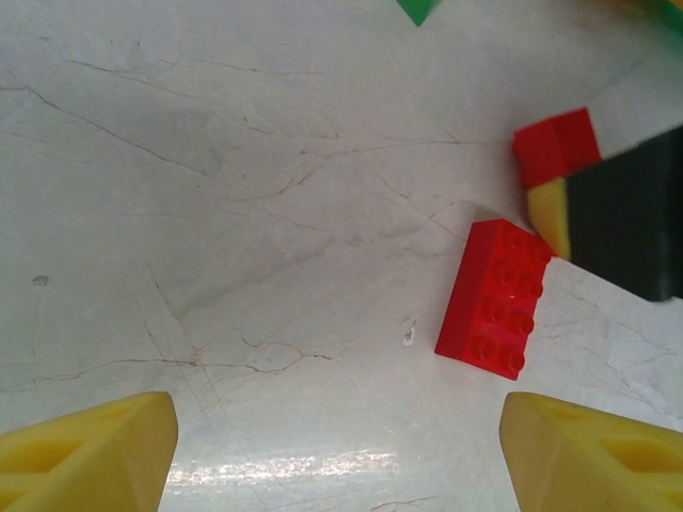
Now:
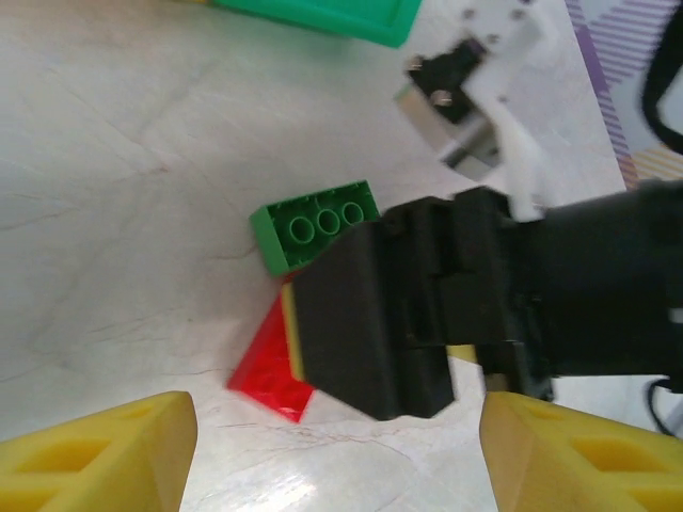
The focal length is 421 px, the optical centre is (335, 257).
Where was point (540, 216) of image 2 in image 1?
out of view
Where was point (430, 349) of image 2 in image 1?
moved
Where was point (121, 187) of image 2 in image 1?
hidden
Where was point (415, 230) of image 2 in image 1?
moved
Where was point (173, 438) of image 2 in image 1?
on the gripper
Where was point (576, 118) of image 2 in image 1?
out of view
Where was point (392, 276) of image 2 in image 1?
out of view
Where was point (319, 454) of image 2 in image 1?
[629, 404]
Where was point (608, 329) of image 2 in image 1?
out of view
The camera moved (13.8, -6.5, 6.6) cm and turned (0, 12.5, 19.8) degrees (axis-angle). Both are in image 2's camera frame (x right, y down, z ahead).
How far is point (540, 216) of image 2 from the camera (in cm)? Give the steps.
In image 1: out of view, so can't triangulate
Depth ≈ 13.2 cm
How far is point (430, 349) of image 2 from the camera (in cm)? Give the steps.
In image 1: it moved, so can't triangulate
Depth ≈ 12.4 cm
